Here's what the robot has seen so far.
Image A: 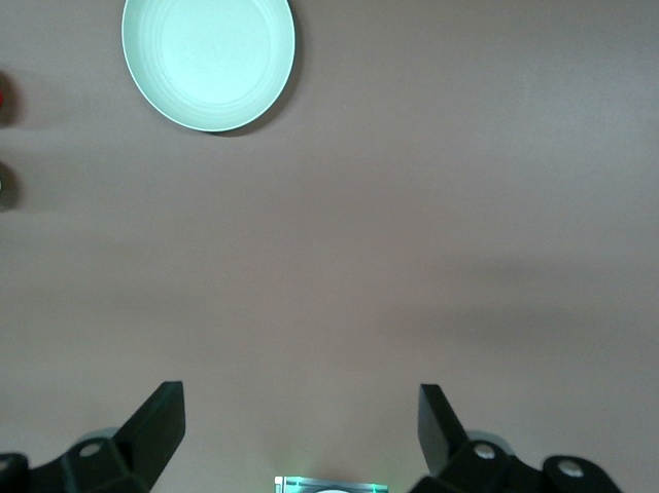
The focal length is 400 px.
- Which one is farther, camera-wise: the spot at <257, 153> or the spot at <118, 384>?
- the spot at <118, 384>
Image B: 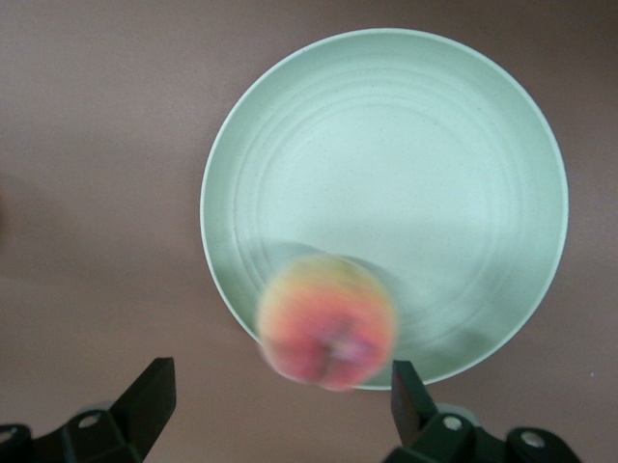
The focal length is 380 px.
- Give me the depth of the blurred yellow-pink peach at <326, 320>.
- around 21.8 centimeters
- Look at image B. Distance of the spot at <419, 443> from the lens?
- around 9.5 centimeters
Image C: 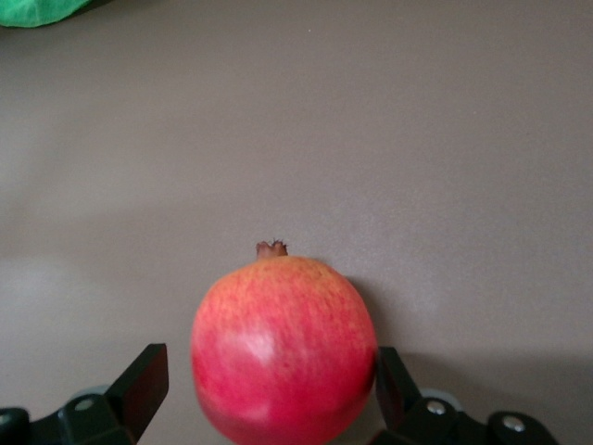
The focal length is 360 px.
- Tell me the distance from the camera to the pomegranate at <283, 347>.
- around 12.3 centimeters
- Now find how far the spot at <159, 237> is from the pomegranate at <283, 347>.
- around 15.5 centimeters
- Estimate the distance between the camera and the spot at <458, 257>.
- around 17.5 centimeters
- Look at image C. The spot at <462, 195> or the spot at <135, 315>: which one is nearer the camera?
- the spot at <462, 195>
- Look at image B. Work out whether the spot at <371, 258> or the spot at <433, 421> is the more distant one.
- the spot at <371, 258>
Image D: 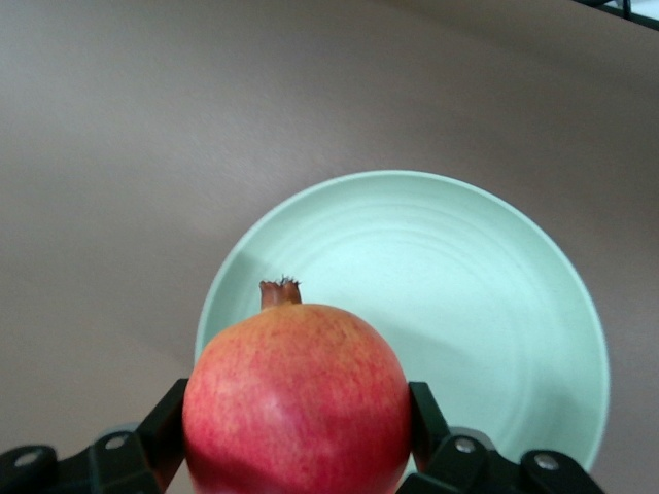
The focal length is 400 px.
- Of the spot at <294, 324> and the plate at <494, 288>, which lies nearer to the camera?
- the spot at <294, 324>
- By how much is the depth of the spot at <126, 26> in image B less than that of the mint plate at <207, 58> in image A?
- 27.5 centimeters
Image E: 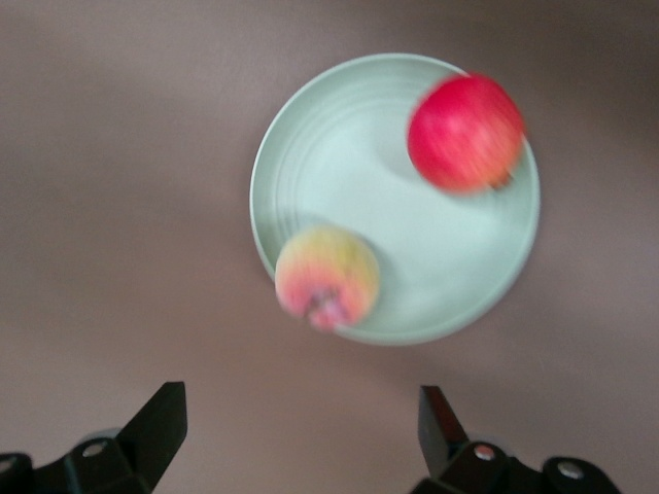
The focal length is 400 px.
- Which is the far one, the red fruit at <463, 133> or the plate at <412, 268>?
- the plate
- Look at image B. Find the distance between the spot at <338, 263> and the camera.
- around 24.8 centimeters
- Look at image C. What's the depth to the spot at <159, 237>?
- around 24.6 centimeters
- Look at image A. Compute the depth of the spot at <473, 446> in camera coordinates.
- around 10.6 centimeters
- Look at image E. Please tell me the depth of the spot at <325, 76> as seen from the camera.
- around 30.1 centimeters
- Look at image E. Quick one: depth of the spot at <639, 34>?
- around 29.2 centimeters
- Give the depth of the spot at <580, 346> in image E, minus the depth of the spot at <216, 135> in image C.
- 8.4 centimeters
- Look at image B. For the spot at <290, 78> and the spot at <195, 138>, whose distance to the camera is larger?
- the spot at <195, 138>
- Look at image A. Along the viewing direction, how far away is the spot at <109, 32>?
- around 53.7 centimeters
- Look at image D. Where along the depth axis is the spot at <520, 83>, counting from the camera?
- around 23.9 centimeters
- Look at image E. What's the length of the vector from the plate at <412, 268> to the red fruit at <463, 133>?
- around 12.6 centimeters
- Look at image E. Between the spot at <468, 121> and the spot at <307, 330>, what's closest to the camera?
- the spot at <468, 121>
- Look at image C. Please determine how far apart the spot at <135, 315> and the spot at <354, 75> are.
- around 21.0 centimeters
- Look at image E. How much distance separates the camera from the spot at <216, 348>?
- around 38.8 centimeters
